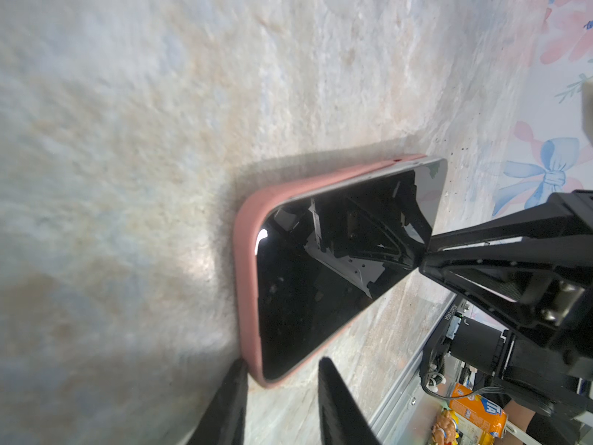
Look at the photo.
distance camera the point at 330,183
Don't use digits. nine centimetres
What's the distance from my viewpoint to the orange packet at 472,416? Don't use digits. sixty-three centimetres
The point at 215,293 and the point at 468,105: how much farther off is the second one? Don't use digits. sixteen centimetres
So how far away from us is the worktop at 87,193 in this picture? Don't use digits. five centimetres
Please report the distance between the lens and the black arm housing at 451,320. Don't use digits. thirty-nine centimetres
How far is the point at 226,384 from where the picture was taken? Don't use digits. eight centimetres
